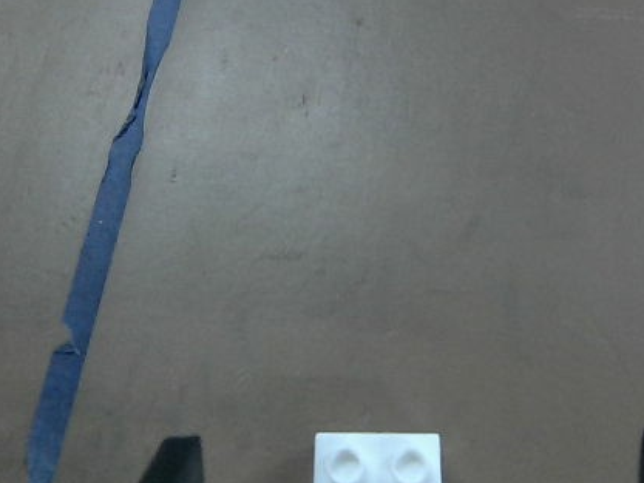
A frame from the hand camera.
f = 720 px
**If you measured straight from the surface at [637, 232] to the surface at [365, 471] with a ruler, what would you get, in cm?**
11.2 cm

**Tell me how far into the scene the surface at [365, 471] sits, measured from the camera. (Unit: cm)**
18.3 cm

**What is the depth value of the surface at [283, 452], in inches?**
8.1 in

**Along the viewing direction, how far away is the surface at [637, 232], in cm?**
21.9 cm

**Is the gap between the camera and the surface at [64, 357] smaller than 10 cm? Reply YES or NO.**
NO

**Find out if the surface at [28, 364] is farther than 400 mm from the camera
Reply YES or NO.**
NO

